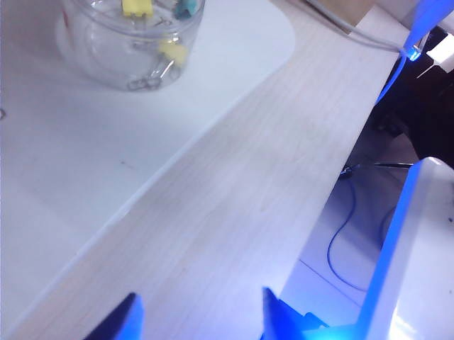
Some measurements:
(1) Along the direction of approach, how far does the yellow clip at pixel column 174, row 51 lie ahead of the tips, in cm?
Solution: 24.2
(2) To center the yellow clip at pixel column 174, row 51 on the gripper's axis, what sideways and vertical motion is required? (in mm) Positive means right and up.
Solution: -46, 33
